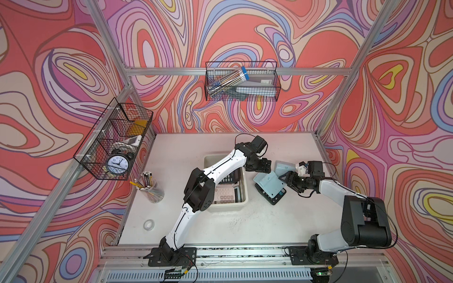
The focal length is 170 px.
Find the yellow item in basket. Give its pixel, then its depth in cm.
(137, 128), 79.3 cm
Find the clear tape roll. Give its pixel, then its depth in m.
(149, 224), 0.836 m
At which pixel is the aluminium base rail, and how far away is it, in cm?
(277, 262), 74.0 cm
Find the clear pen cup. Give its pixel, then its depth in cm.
(146, 182), 84.3 cm
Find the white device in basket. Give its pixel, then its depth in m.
(134, 140), 0.743 m
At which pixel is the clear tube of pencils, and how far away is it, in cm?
(240, 75), 79.2 cm
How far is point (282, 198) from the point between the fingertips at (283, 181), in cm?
9.1
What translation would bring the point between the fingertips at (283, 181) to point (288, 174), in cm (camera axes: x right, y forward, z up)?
-0.1, -7.8, 4.7
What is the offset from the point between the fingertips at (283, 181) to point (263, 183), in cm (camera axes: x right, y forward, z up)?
-11.3, -2.4, -0.5
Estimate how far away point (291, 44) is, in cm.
84.5
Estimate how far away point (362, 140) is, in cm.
85.3
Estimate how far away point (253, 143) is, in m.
0.75
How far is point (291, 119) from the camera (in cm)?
118.7
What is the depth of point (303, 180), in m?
0.80
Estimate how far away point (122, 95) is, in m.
0.88
